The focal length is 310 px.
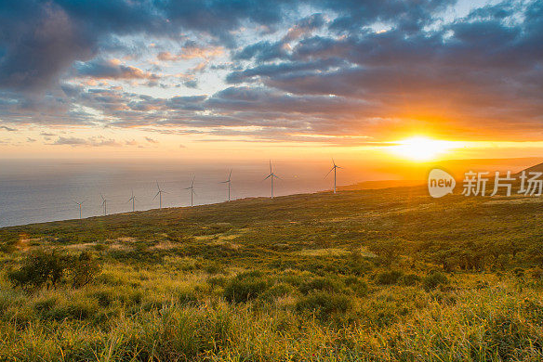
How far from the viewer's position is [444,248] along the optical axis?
90.6 feet

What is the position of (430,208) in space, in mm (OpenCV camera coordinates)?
(28411, 5123, 57031)

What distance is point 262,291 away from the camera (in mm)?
11393

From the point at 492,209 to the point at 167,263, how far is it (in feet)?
157

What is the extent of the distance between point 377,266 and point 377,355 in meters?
17.5

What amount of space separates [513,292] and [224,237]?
38.3 meters

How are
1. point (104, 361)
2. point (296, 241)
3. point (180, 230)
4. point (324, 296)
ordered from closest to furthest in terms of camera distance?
point (104, 361) → point (324, 296) → point (296, 241) → point (180, 230)

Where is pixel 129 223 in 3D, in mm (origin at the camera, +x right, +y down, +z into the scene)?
(-32128, 9814, 69808)

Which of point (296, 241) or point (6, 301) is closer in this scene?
point (6, 301)

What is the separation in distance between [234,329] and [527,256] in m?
22.9

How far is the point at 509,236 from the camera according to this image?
29.5 m

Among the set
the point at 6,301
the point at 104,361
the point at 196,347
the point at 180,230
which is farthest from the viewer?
the point at 180,230

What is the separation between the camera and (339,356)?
4.56 meters

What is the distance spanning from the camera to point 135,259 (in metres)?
21.5

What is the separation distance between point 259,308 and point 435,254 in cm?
2072

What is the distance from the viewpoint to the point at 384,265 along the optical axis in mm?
21003

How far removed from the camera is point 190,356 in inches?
187

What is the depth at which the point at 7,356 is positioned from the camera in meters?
4.30

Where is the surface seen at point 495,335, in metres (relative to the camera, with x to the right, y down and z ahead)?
(3.40, 2.38, 4.87)

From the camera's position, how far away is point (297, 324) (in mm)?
7127

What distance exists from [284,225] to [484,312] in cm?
4988

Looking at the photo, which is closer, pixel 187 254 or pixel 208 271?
pixel 208 271

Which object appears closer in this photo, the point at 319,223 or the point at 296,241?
the point at 296,241
